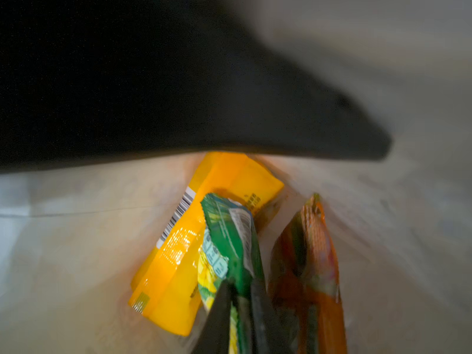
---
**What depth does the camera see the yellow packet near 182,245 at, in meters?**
0.151 m

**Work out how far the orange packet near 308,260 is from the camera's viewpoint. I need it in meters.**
0.098 m

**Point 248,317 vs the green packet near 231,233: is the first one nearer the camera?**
yes

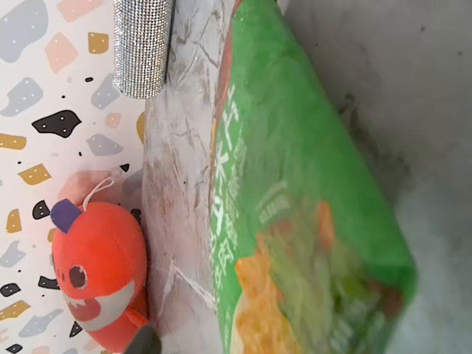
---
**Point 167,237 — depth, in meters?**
0.393 m

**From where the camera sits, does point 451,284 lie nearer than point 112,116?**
yes

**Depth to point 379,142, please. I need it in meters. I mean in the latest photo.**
0.126 m

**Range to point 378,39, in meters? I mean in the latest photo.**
0.118 m

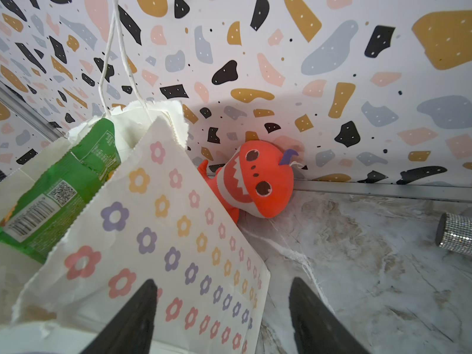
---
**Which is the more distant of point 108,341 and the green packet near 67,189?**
the green packet near 67,189

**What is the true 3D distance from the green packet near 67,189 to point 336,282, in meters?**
0.317 m

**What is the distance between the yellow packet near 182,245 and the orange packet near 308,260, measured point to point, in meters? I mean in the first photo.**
0.093 m

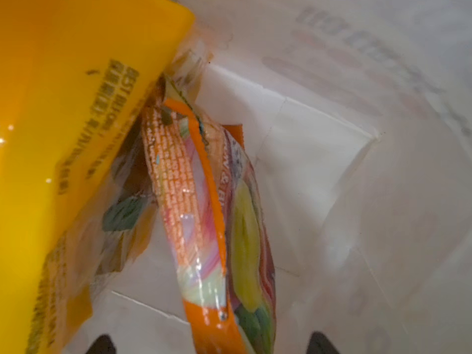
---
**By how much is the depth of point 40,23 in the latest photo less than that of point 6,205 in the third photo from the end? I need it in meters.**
0.384 m

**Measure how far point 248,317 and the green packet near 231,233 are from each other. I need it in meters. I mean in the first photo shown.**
0.036 m

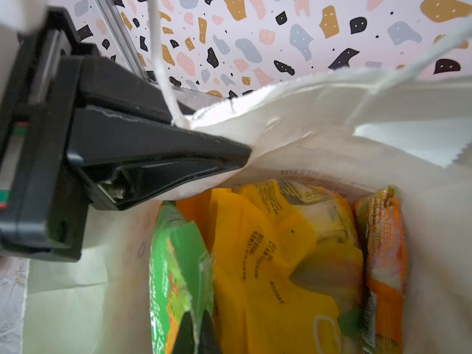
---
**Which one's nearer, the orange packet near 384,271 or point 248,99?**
point 248,99

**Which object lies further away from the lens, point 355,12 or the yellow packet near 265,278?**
point 355,12

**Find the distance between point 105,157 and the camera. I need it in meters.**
0.081 m

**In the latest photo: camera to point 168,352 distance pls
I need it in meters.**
0.085 m

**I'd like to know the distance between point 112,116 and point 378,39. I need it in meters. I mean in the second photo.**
0.373 m

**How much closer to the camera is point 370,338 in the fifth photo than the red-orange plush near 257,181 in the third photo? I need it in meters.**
0.118 m

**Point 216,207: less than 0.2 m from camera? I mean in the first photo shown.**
yes

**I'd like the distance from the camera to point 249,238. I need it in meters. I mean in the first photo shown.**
0.105 m

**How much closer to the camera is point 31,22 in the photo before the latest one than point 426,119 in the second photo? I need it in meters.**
0.030 m

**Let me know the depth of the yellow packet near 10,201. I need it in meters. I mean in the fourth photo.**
0.086 m

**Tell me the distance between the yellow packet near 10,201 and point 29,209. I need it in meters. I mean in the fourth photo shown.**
0.005 m

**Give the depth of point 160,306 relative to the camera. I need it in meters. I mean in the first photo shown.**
0.148 m

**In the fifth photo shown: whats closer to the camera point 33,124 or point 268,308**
point 33,124

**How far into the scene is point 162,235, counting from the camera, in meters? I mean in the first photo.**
0.157 m

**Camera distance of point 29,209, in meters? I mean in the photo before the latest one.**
0.088 m

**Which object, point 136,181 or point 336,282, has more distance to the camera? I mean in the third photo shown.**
point 336,282

